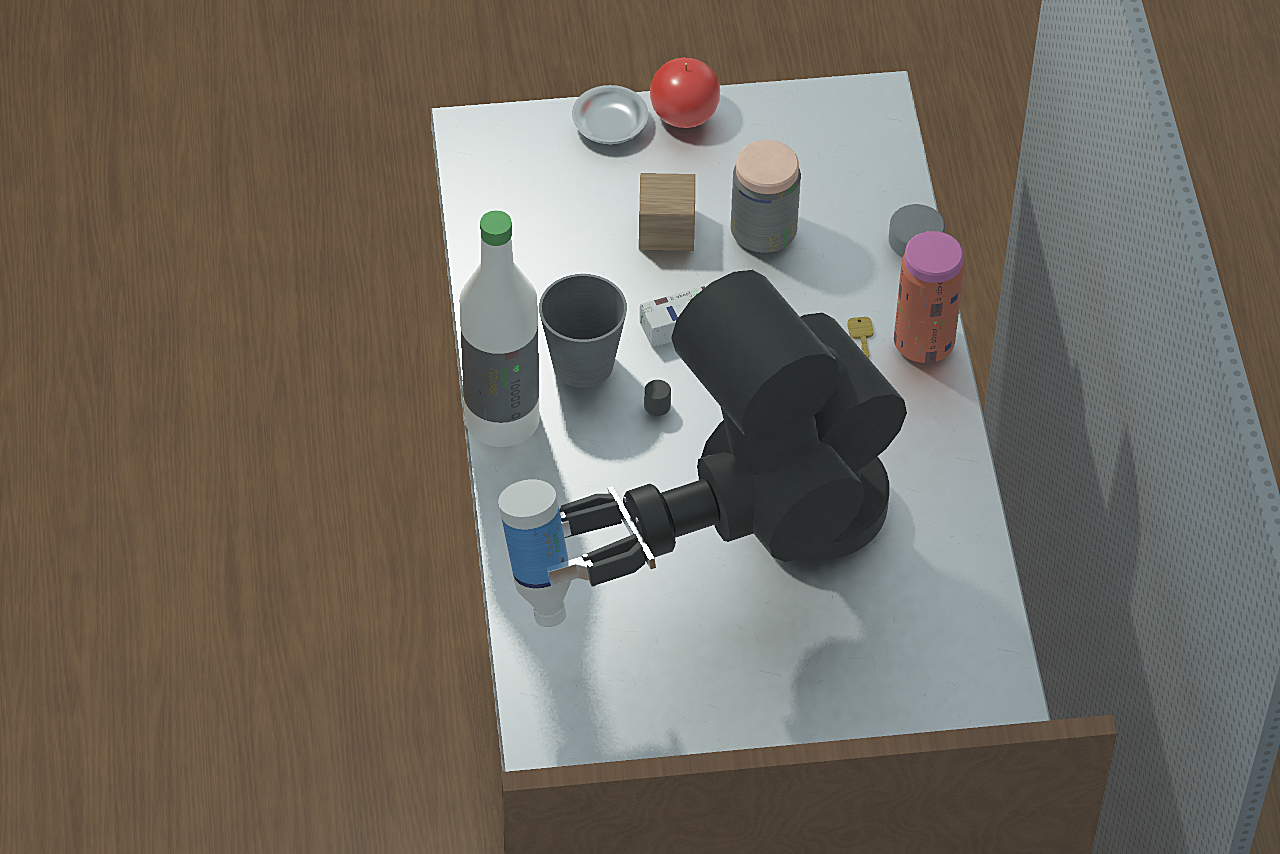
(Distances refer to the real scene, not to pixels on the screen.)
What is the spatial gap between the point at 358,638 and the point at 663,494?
4.222 ft

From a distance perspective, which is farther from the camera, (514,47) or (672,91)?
(514,47)

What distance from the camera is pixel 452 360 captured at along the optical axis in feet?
15.927

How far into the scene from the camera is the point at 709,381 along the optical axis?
129.61 inches

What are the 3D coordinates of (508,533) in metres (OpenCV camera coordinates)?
(-0.121, 0.098, 3.311)

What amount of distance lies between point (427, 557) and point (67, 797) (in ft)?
1.849

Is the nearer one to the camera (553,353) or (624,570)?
(624,570)

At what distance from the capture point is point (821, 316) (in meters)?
3.439

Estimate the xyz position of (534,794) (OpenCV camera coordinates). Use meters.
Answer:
(-0.092, 0.320, 3.139)

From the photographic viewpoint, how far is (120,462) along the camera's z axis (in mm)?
4744

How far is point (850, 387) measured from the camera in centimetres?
337.6

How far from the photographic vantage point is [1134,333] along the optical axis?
3.574 meters

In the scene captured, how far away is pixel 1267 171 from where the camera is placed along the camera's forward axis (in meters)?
5.077

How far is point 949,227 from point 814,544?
167.8 cm

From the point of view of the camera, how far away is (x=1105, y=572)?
12.513ft

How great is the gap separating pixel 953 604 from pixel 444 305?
1.558 meters

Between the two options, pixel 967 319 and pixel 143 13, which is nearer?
pixel 967 319
